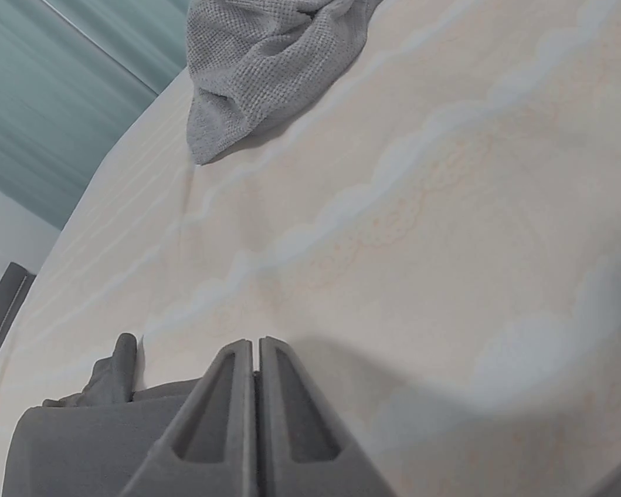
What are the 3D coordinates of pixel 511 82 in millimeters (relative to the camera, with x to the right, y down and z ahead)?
(80, -58, 97)

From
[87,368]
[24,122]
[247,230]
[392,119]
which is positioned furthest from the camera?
[24,122]

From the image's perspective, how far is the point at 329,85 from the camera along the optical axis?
0.18 m

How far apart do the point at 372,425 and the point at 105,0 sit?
1684mm

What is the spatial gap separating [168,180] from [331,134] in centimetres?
22.5

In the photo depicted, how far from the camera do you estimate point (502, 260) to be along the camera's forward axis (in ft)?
0.26

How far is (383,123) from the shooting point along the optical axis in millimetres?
132

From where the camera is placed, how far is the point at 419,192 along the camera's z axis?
0.345 feet

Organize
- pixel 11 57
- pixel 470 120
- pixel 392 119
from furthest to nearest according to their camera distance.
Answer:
pixel 11 57
pixel 392 119
pixel 470 120

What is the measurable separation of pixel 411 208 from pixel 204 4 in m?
0.20

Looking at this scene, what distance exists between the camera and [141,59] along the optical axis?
1.15 metres

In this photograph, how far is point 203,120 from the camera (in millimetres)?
220

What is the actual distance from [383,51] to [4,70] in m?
2.08

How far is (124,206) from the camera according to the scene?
37.5cm

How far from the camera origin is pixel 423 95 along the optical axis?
124mm

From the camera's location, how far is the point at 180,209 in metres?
0.23

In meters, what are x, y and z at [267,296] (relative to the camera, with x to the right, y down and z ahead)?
(-0.017, 0.020, 0.127)

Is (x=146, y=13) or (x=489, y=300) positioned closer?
(x=489, y=300)

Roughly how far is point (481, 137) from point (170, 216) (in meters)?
0.22

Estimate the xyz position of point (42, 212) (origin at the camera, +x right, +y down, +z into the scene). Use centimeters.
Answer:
(-211.1, -20.2, 182.6)

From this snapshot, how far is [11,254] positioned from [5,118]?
1.04 m

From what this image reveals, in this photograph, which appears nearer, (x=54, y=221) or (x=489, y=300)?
(x=489, y=300)

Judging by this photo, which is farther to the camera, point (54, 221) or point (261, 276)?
point (54, 221)
